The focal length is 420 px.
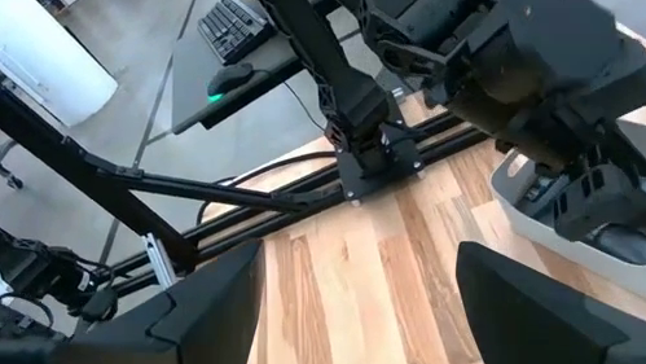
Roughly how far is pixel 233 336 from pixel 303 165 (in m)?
0.692

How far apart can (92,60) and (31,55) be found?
58.6cm

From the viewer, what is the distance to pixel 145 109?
12.361ft

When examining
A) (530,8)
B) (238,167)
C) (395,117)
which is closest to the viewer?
(530,8)

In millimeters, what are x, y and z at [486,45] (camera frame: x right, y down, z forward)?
(113, -94, 292)

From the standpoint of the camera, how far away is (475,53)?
300 millimetres

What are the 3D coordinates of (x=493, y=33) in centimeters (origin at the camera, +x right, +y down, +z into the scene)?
(11.4, -9.9, 28.2)

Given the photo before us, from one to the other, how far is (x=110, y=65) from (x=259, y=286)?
5.779 metres

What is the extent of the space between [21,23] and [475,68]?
15.150 feet

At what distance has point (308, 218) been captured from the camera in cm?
68.1

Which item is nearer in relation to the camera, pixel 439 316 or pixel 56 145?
pixel 439 316

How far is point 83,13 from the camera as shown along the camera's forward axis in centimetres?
580.6

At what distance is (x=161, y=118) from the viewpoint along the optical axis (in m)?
3.485

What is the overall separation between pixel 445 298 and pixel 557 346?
1.460 ft

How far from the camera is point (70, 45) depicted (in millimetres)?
4109

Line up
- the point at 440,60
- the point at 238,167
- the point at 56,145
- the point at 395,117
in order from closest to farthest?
1. the point at 440,60
2. the point at 56,145
3. the point at 395,117
4. the point at 238,167

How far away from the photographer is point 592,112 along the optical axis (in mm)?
285

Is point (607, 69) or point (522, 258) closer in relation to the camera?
point (607, 69)

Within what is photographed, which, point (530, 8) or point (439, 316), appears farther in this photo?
point (439, 316)

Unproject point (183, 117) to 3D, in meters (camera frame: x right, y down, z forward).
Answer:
(-0.332, -0.153, 0.998)

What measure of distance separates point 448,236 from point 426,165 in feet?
0.444

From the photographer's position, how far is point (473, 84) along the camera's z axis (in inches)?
12.71

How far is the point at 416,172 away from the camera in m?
0.635
